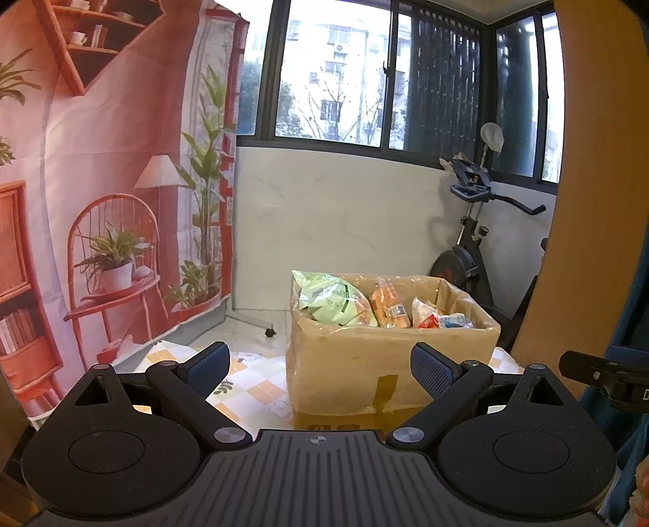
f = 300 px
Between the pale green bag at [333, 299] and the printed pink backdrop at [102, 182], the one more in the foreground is the pale green bag.
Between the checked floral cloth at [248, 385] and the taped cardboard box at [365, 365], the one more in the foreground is the taped cardboard box.
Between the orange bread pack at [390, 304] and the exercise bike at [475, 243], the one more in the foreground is the orange bread pack.
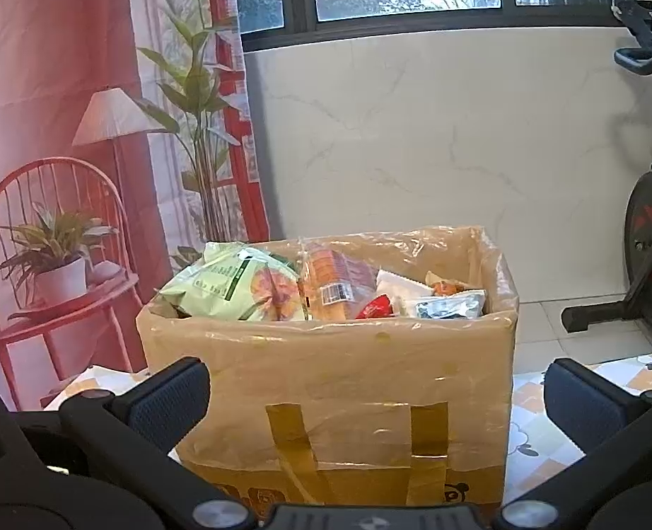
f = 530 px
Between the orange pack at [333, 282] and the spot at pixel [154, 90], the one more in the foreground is the orange pack at [333, 282].
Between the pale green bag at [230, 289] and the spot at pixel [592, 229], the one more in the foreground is the pale green bag at [230, 289].
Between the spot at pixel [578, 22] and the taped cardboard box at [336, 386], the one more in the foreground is the taped cardboard box at [336, 386].
